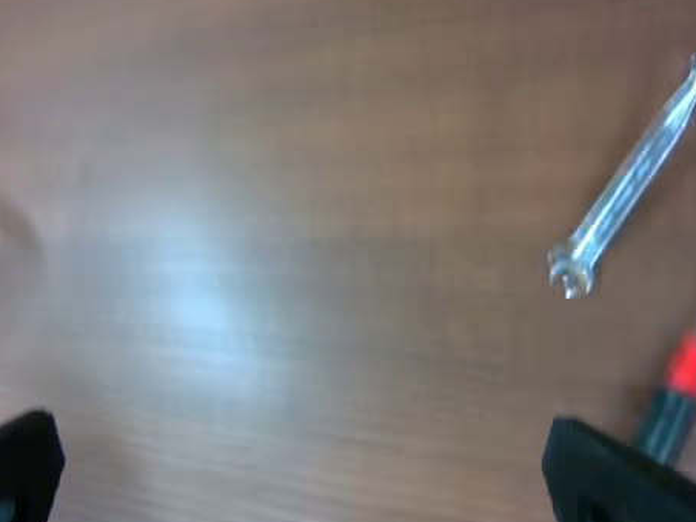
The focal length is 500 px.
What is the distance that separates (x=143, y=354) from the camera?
349 mm

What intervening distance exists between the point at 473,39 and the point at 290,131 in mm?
139

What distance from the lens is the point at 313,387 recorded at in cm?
30.4

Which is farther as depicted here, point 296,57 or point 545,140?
point 296,57

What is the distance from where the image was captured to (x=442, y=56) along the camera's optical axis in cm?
34.1

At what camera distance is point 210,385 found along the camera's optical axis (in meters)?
0.33

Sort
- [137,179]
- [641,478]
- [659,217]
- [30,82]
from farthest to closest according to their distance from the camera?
[30,82] → [137,179] → [659,217] → [641,478]

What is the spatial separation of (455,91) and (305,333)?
0.603ft

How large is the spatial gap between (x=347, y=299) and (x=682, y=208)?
18.5 cm

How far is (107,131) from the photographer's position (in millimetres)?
428

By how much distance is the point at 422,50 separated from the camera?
34.8 centimetres

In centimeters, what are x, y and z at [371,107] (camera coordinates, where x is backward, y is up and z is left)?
(-34.7, 10.7, -1.6)

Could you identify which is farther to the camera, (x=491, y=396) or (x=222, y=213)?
(x=222, y=213)

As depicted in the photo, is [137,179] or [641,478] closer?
[641,478]

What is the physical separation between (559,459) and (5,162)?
548 millimetres

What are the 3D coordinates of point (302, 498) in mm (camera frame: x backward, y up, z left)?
(-288, -137, 27)

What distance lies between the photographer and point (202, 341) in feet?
1.11

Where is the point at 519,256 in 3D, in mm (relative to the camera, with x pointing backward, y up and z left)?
(-289, 3, -95)

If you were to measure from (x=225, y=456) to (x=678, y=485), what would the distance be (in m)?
0.28

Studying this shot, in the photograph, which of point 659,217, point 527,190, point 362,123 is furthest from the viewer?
point 362,123

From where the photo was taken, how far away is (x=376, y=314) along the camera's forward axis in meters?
0.30

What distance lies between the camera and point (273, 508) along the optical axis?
0.29 meters

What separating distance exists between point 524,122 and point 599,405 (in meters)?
0.17
